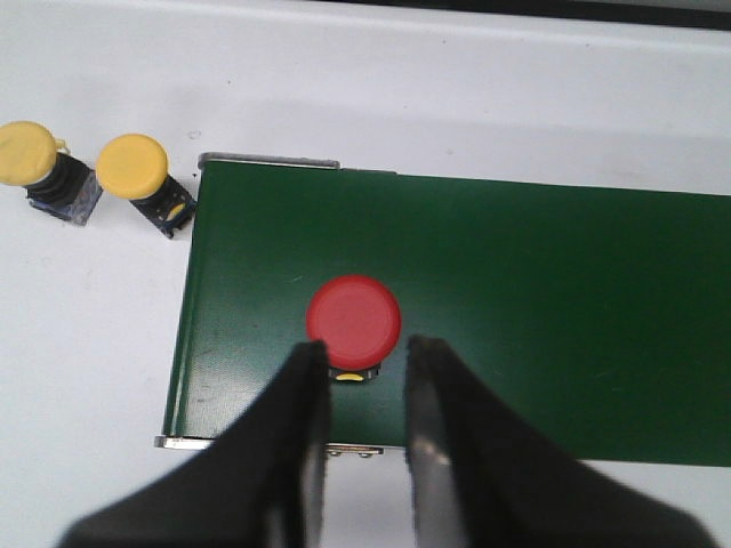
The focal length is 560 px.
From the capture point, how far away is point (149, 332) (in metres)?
0.356

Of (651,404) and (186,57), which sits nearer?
(651,404)

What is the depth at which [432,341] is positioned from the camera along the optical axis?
0.118 m

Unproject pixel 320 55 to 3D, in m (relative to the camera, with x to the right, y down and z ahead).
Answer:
(-0.034, -0.143, 0.416)

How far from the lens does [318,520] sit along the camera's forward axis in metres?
0.102

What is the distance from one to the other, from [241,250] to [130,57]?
0.665 feet

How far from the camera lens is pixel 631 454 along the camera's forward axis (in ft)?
0.925

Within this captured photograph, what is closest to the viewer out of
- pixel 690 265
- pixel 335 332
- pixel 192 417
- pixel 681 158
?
pixel 335 332

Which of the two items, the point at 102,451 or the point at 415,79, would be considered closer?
the point at 102,451

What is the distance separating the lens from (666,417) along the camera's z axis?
0.287 meters

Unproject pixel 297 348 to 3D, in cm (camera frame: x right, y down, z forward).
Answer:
(-1.4, 2.1, 11.7)

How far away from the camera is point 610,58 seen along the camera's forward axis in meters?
0.425

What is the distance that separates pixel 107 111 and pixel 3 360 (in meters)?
0.177

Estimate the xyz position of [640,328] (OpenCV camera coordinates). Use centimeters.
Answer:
(14.5, 4.2, 30.0)

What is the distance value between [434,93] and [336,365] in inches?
9.49

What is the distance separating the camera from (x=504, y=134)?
0.405 metres

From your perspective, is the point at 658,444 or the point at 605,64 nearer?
the point at 658,444

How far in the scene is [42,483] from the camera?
0.330 meters

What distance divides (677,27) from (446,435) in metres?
0.463

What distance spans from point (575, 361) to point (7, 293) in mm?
344

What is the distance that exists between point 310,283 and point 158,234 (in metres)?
0.133

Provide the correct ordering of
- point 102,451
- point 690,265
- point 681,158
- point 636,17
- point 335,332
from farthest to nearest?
1. point 636,17
2. point 681,158
3. point 102,451
4. point 690,265
5. point 335,332

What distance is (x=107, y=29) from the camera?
414mm
